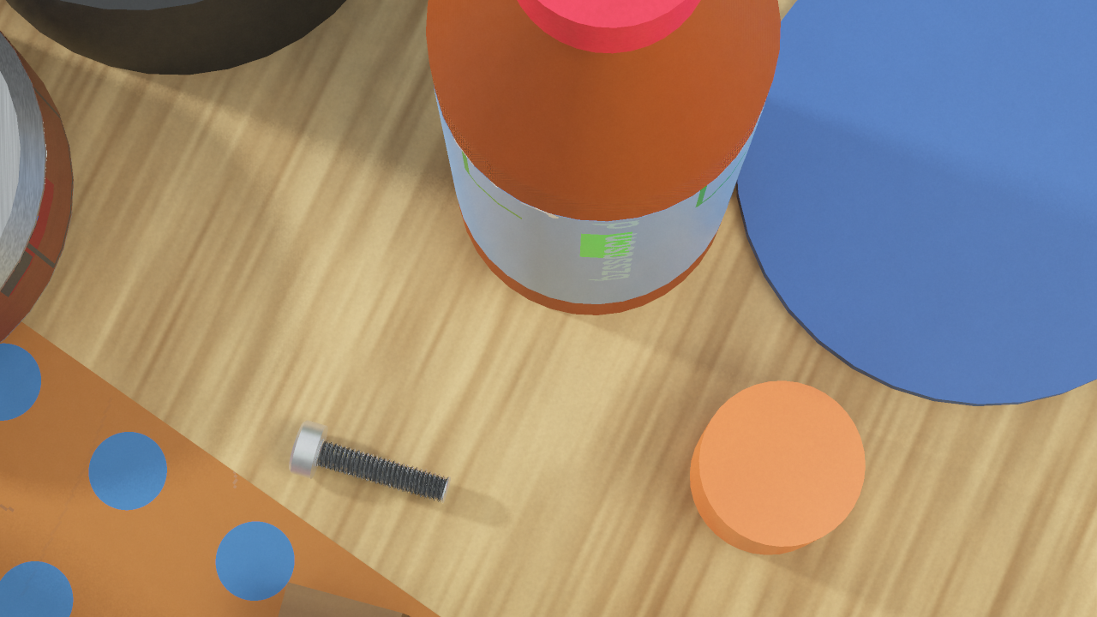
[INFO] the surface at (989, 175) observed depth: 18.7 inches.
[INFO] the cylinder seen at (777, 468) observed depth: 17.3 inches.
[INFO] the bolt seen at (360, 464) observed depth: 18.2 inches.
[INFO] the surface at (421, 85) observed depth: 19.1 inches.
